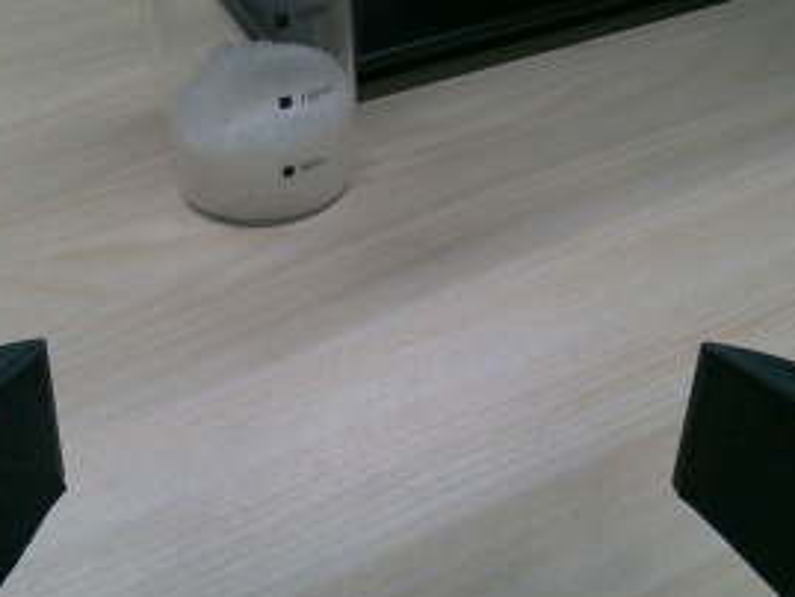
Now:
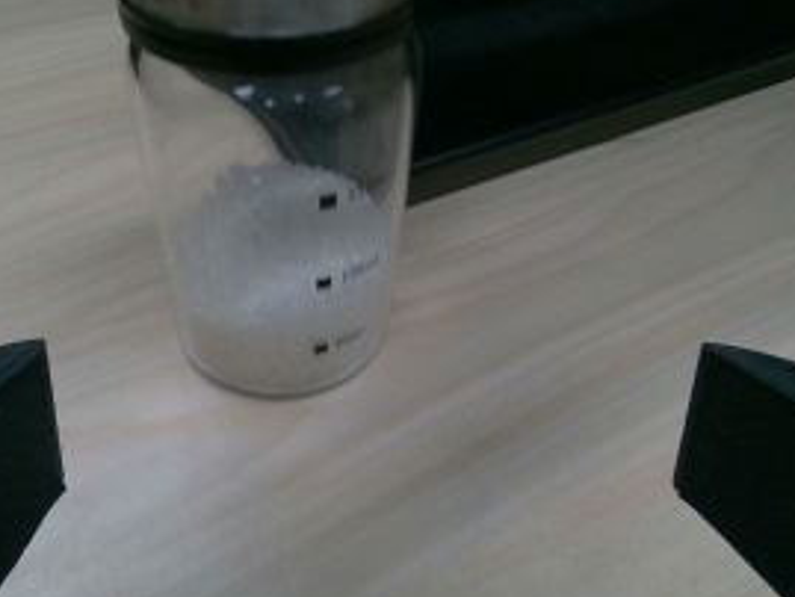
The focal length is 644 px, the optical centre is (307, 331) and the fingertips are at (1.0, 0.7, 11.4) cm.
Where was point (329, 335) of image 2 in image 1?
[294, 158]
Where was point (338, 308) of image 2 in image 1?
[301, 132]
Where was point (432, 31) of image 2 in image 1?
out of view
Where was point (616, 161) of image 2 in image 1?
[570, 61]
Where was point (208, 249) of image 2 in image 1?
[200, 97]
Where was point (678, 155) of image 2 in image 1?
[628, 56]
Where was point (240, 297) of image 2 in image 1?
[223, 127]
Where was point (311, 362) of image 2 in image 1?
[282, 187]
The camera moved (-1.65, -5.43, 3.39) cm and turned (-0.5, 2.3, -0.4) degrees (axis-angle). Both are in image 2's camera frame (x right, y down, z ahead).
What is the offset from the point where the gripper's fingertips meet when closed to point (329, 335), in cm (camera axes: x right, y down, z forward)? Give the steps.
Same point in image 1: (294, 158)
Lens distortion: small
Corrected for the turn = (294, 158) rotated by (0.5, -2.3, 0.4) degrees = (269, 152)
Shift in y = 152 - 335 = -183 px
Pixels from centre = 152 - 331 = -179 px
Depth = (focal length · move down - pixels from centre · move ahead) / shift = (644 · (-5.43) - (-179) · 3.39) / (-183) = (-3496.92 - (-606.81)) / (-183) = -2890.11 / (-183) = 15.8 cm
Right of the camera = (x - centre x) · depth / focal length = (329 - 307) · 15.8 / 644 = 0.5 cm
Down from the camera = (y - centre y) · depth / focal length = (335 - 331) · 15.8 / 644 = 0.1 cm
From the fingertips = (right, down, depth) - fingertips = (0.5, 0.1, 15.8) - (1.0, 0.7, 11.4) = (-0.5, -0.6, 4.4) cm
If I closed now, would that point be between the fingertips? no
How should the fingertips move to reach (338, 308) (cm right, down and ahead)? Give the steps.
Same point in image 1: (301, 132)
Lens distortion: small
Corrected for the turn = (301, 132) rotated by (0.5, -2.3, 0.4) degrees = (276, 125)
Shift in y = 125 - 308 = -183 px
Pixels from centre = 125 - 331 = -206 px
Depth = (focal length · move down - pixels from centre · move ahead) / shift = (644 · (-5.43) - (-206) · 3.39) / (-183) = (-3496.92 - (-698.34)) / (-183) = -2798.58 / (-183) = 15.3 cm
Right of the camera = (x - centre x) · depth / focal length = (338 - 307) · 15.3 / 644 = 0.7 cm
Down from the camera = (y - centre y) · depth / focal length = (308 - 331) · 15.3 / 644 = -0.5 cm
From the fingertips = (right, down, depth) - fingertips = (0.7, -0.5, 15.3) - (1.0, 0.7, 11.4) = (-0.3, -1.2, 3.9) cm
If I closed now, would that point be between the fingertips? no
